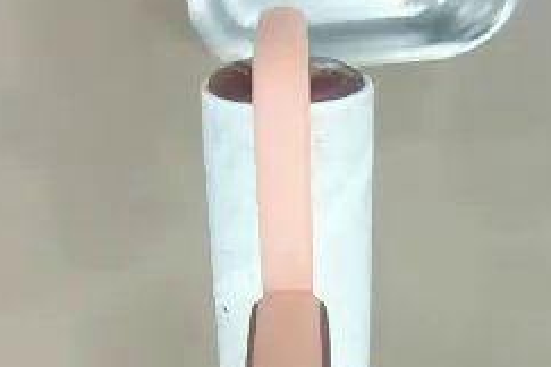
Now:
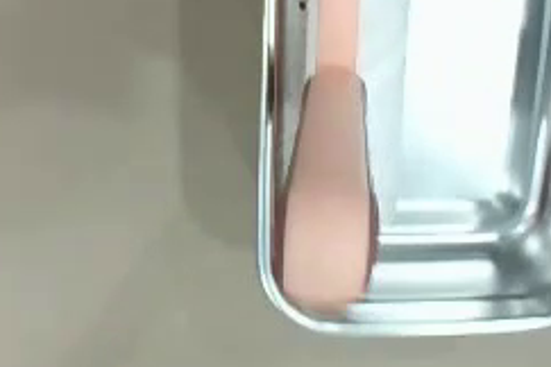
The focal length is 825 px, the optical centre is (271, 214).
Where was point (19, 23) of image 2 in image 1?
out of view
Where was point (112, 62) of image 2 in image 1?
out of view
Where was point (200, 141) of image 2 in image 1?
out of view
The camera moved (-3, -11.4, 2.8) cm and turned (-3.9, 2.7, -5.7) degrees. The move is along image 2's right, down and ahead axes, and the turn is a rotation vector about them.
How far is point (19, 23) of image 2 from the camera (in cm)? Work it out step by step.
Same point in image 1: out of view, so can't triangulate
Depth by eye ≈ 28.5 cm
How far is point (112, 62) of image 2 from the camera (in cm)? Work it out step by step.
Same point in image 1: out of view, so can't triangulate
Depth by eye ≈ 29.3 cm
